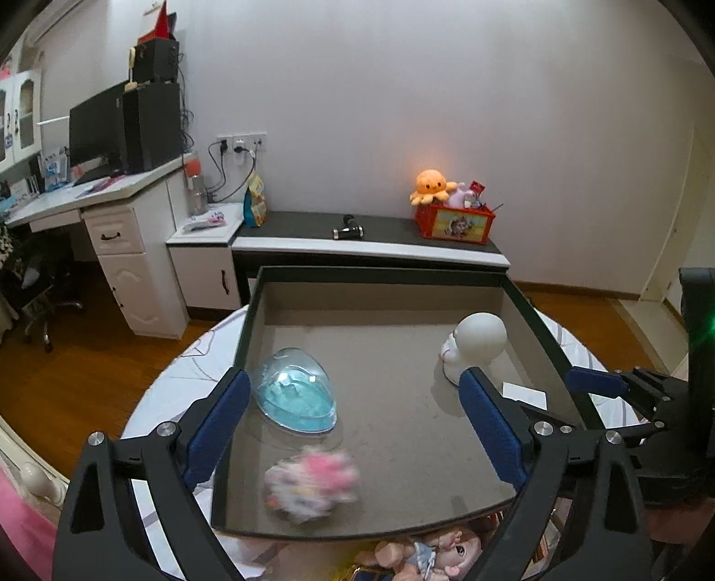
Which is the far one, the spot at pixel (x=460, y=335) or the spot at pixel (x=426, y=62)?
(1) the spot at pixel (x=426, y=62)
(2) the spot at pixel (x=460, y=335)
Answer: 1
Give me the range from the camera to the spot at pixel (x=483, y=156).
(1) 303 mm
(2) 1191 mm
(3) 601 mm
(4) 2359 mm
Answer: 2
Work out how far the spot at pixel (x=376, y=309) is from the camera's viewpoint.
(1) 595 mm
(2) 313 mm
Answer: 2
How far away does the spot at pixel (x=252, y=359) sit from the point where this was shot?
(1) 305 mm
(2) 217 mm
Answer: 2
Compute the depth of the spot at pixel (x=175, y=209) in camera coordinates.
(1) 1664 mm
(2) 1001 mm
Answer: 2
